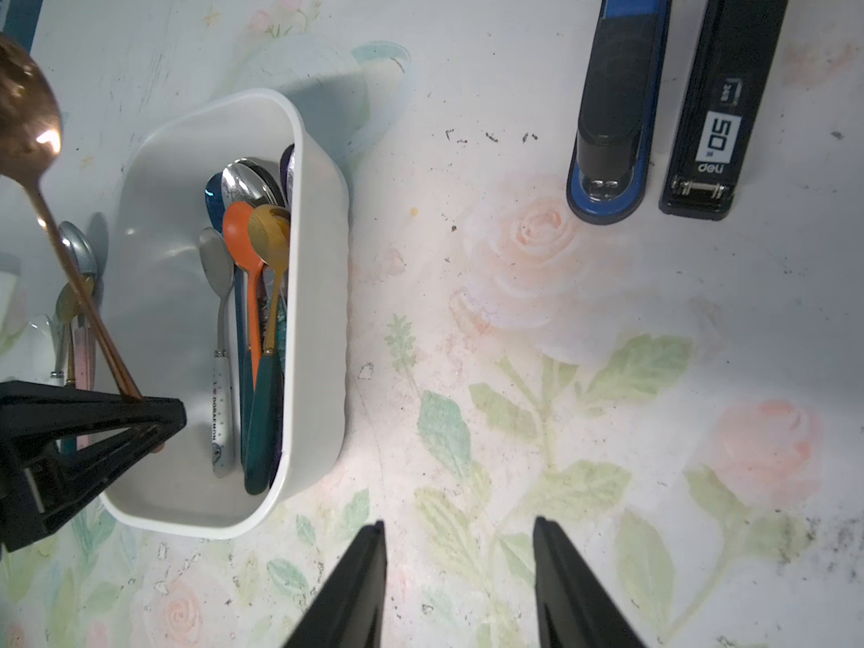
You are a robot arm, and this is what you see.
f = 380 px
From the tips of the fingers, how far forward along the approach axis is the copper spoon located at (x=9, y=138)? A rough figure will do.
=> about 11 centimetres
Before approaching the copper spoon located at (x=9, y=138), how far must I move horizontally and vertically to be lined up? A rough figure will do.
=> left: 19 centimetres, up: 8 centimetres
